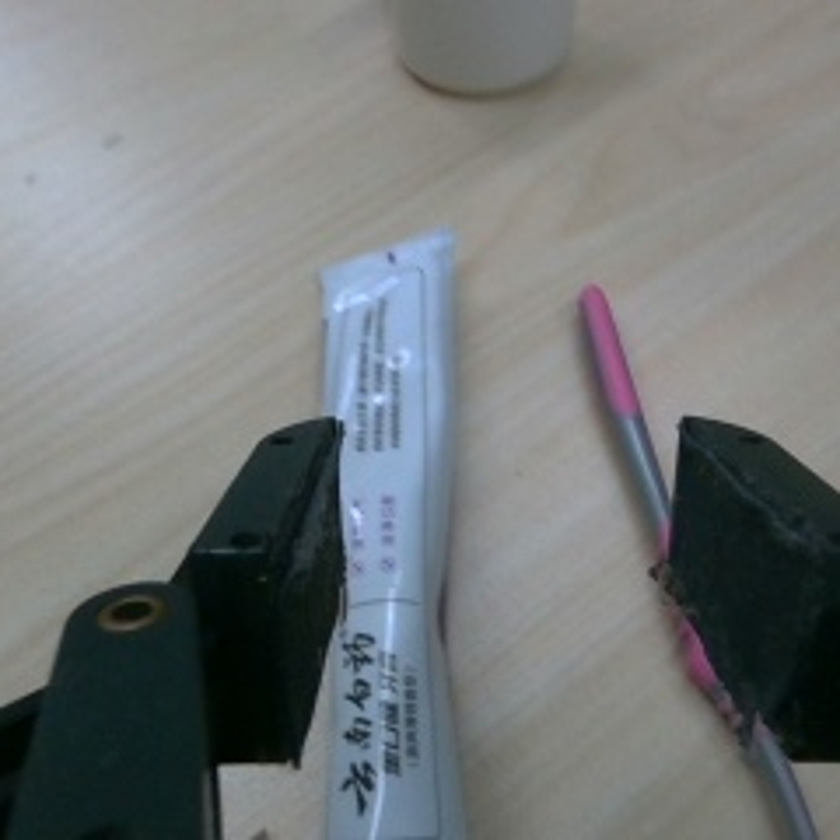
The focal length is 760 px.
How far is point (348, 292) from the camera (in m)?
0.22
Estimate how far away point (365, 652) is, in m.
0.15
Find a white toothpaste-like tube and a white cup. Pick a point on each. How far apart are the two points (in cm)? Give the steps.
White toothpaste-like tube: at (393, 796), depth ~ 13.1 cm
White cup: at (477, 43), depth ~ 26.6 cm
Gap in the image plane ~ 19.9 cm
Depth gap = 26.6 - 13.1 = 13.5 cm
Straight-line distance = sqrt(gap in the image plane**2 + depth gap**2) = sqrt(19.9**2 + 13.5**2) = 24.0 cm
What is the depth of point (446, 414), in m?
0.19
